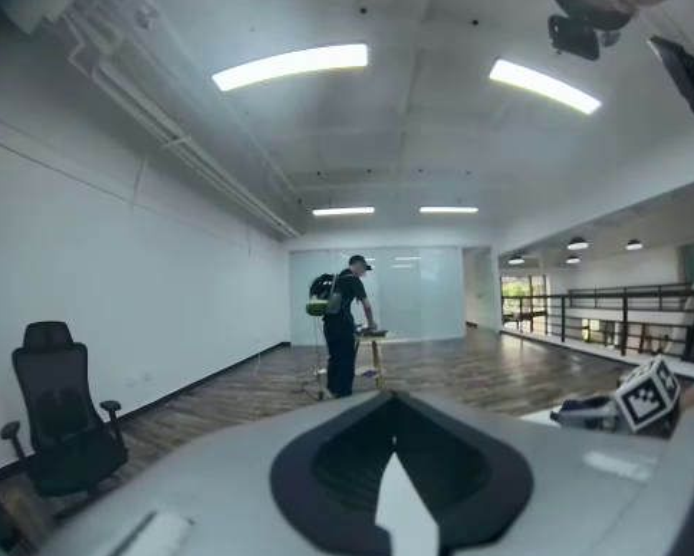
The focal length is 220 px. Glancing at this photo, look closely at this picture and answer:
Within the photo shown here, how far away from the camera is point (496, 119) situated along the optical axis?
2276 millimetres

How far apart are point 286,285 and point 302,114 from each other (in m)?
3.44

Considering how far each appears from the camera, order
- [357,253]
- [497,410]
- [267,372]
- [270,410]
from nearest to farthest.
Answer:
[497,410]
[270,410]
[267,372]
[357,253]

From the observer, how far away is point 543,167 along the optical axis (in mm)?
2667

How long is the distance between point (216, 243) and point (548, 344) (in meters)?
5.80

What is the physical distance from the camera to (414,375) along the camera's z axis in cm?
256.1

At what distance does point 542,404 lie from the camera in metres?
1.26

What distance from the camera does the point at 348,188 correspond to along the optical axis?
438.5 cm

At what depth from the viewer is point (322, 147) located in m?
3.28

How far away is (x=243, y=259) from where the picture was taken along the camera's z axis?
144.81 inches

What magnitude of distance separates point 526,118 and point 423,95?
1544 millimetres

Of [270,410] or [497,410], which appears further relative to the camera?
[270,410]

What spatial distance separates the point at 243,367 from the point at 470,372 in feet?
11.27

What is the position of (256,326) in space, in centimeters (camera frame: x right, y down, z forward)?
(-171.1, 89.3, 394.9)

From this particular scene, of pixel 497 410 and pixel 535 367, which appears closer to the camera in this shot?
pixel 497 410

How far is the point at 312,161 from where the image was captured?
364.6cm

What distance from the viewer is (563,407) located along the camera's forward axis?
0.698 feet

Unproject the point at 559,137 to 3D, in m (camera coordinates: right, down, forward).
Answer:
(3.039, -2.221, 1.967)

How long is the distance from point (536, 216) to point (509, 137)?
1627 mm

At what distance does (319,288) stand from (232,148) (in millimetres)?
2723

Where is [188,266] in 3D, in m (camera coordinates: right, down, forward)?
(-1.988, -0.160, 2.502)

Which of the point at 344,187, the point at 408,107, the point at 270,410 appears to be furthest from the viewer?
the point at 344,187

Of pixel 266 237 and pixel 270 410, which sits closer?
pixel 270 410
